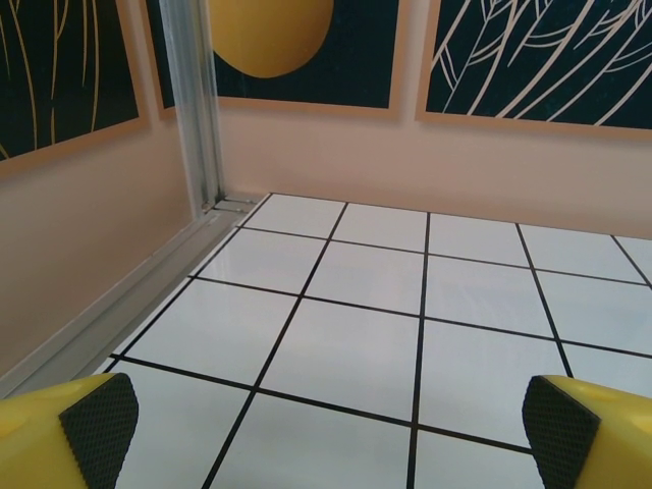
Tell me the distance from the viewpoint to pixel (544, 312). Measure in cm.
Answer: About 32.5 centimetres.
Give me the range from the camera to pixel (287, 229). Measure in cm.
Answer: Approximately 44.2 centimetres.
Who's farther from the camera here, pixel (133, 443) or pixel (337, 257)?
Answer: It would be pixel (337, 257).
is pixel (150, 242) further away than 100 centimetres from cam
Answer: no
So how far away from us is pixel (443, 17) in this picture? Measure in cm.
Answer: The depth is 40.3 centimetres.
